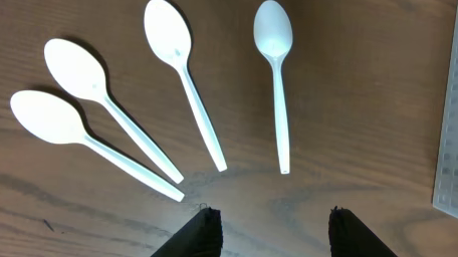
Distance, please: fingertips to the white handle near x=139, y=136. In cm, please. ~23cm
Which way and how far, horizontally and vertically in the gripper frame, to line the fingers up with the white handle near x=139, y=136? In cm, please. 12cm left, then 8cm down
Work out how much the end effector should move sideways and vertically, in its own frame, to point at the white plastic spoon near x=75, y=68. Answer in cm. 18cm left, then 2cm down
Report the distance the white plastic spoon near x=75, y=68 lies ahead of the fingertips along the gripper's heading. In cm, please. ~21cm
